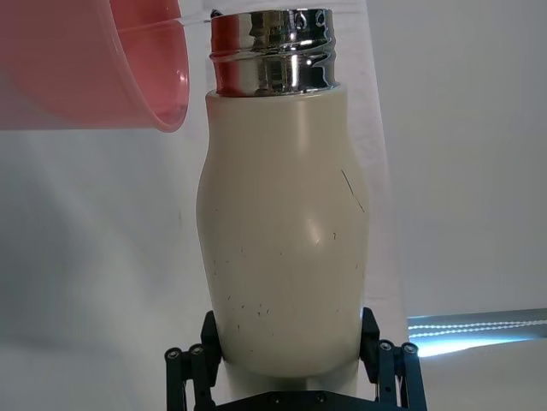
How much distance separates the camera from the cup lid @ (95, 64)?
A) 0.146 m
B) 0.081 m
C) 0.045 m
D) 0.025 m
B) 0.081 m
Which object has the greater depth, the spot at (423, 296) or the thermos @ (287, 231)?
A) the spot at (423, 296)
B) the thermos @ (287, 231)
A) the spot at (423, 296)
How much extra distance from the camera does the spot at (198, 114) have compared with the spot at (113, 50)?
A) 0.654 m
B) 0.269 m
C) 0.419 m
C) 0.419 m
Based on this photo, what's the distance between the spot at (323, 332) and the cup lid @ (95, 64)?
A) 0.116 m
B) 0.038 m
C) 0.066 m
A) 0.116 m
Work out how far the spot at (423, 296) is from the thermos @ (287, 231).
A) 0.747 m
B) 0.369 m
A) 0.747 m
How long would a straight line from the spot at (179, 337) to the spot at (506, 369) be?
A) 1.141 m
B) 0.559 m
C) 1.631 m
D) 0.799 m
D) 0.799 m
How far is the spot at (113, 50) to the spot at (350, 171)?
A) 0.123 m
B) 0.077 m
B) 0.077 m
